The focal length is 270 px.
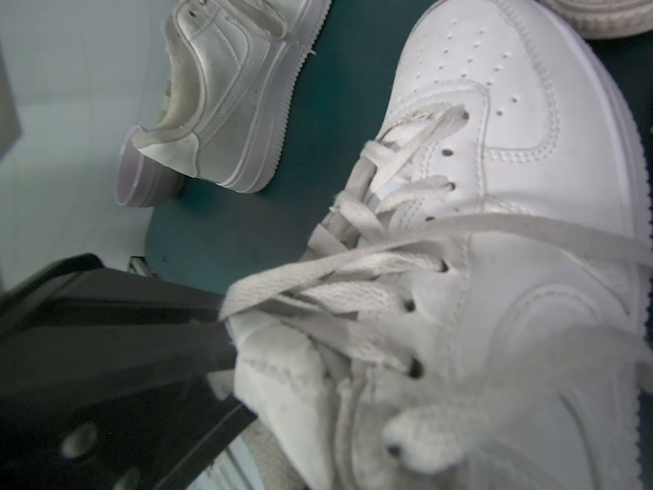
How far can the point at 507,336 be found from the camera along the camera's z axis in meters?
0.064

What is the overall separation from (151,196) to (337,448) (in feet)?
1.536

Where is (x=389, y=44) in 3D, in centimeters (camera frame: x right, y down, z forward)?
(5.4, -15.6, 22.4)

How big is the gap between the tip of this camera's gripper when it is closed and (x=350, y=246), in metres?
0.050

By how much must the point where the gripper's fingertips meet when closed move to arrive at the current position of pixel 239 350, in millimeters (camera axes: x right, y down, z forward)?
(-33, -23, -19)

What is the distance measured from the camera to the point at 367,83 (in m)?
0.234

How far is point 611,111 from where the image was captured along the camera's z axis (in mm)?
81

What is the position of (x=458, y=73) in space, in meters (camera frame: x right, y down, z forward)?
(0.050, -0.061, 0.099)

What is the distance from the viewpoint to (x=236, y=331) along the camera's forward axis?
82mm

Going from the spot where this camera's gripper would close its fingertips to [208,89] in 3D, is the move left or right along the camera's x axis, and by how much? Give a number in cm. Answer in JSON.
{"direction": "left", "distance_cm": 10.7}

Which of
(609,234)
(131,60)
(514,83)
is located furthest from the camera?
(131,60)

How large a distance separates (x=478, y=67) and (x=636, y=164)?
6.0 centimetres

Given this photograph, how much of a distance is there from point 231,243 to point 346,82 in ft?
0.692

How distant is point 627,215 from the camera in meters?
0.076

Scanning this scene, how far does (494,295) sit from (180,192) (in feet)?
1.600

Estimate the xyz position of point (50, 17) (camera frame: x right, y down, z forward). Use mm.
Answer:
(-366, -283, 401)

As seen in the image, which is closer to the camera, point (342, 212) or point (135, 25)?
point (342, 212)

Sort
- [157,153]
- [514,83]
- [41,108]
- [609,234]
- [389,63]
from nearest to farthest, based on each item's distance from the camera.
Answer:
[609,234] < [514,83] < [389,63] < [157,153] < [41,108]

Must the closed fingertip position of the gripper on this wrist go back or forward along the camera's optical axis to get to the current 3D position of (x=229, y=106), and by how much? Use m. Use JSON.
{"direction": "forward", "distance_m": 0.158}

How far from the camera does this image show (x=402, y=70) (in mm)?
114

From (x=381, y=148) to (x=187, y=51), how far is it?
21.3 cm

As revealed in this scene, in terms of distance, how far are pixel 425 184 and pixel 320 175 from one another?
0.561 feet

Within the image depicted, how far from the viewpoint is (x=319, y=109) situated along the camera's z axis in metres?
0.270

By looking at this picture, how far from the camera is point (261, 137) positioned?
0.283m

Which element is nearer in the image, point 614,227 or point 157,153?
point 614,227

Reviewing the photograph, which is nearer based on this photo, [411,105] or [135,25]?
[411,105]

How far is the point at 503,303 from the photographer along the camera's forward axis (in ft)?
0.220
